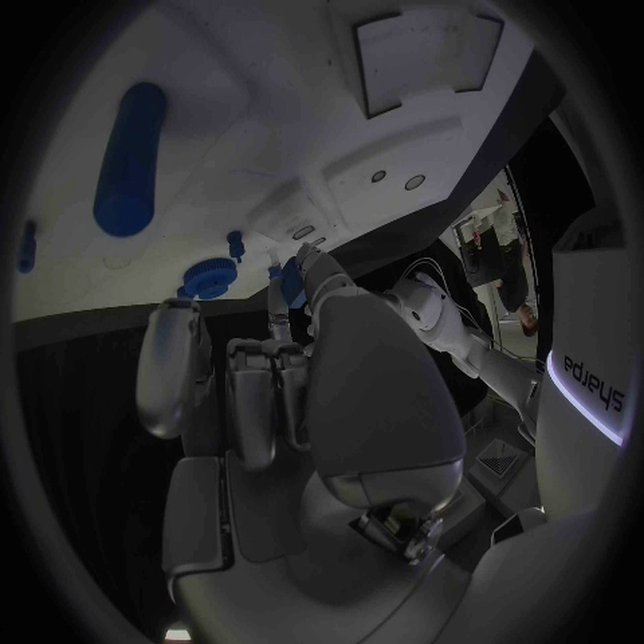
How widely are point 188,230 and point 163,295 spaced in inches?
4.41

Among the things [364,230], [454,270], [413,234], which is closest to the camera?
[364,230]

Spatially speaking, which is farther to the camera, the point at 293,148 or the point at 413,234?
the point at 413,234

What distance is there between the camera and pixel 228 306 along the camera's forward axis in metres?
0.362

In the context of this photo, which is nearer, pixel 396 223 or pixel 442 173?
pixel 442 173

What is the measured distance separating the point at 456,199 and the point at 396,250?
239mm

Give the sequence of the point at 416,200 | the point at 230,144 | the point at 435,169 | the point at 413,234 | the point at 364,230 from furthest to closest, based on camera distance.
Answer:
the point at 413,234, the point at 364,230, the point at 416,200, the point at 435,169, the point at 230,144

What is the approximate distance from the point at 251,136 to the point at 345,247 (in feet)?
0.821

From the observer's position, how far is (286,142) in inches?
3.24

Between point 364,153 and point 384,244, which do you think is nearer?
point 364,153

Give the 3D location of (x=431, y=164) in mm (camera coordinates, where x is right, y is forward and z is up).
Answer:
(102, 119, 114)

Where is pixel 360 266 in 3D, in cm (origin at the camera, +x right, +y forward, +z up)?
(12.0, 49.4, 12.7)

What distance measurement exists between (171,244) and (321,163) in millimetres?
125

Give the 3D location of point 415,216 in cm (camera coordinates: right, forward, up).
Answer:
(16.4, 25.8, 14.2)

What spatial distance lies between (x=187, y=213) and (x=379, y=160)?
13.8 centimetres

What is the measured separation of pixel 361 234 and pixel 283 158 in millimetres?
187

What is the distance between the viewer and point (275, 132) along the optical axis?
0.073 metres

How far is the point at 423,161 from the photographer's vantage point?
11.5 cm

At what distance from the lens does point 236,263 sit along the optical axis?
0.643 ft

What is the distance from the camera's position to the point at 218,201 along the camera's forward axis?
101 mm

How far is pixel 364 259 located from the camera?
0.432 metres

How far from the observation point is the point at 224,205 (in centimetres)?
10.7

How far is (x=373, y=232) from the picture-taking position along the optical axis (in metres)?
0.278
